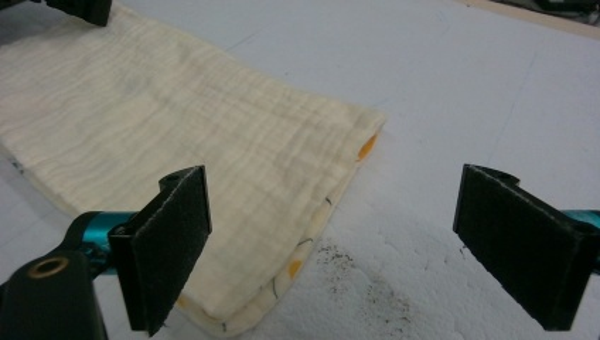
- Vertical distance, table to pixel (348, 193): 0.000 metres.
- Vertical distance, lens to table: 0.138 metres.
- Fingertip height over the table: 0.045 metres.
